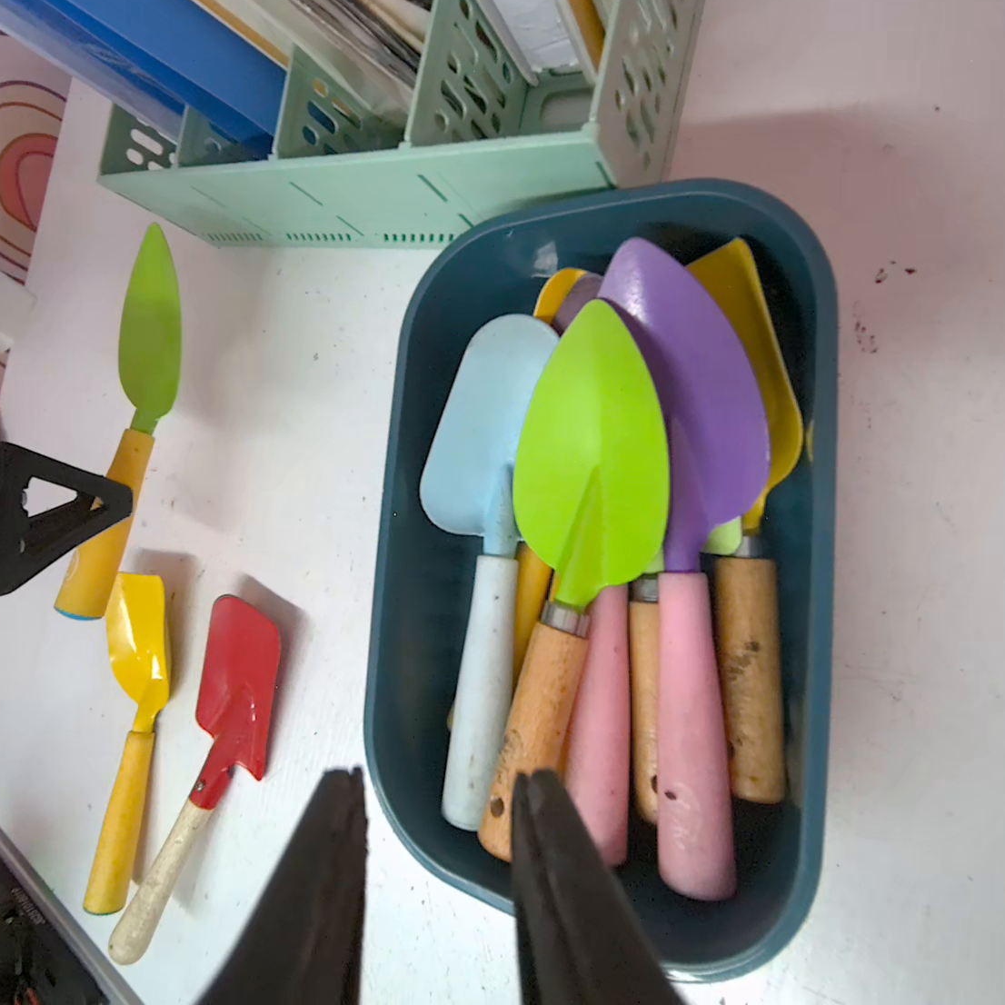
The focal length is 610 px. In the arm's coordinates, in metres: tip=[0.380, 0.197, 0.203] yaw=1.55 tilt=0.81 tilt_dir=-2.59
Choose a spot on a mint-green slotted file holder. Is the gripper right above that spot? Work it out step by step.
Mint-green slotted file holder: pixel (363, 189)
Spot straight below the gripper: (657, 682)
Gap right in the image ≈ -0.119 m
Gap up in the image ≈ 0.206 m
Image right, in the arm's axes = (cos(yaw), sin(yaw)) = (cos(1.55), sin(1.55)) = (0.021, 1.000)
Image up, in the arm's axes = (-sin(yaw), cos(yaw)) = (-1.000, 0.021)
Move = gap right × image right + gap up × image up = -0.119 × (0.021, 1.000) + 0.206 × (-1.000, 0.021) = (-0.208, -0.115) m
Target = tip + move = (0.380, 0.197) + (-0.208, -0.115) = (0.172, 0.082) m
Distance to move = √((-0.208)² + (-0.115)²) = 0.238 m
Lined up (within 0.02 m)? 0.238 ≥ 0.02, so no
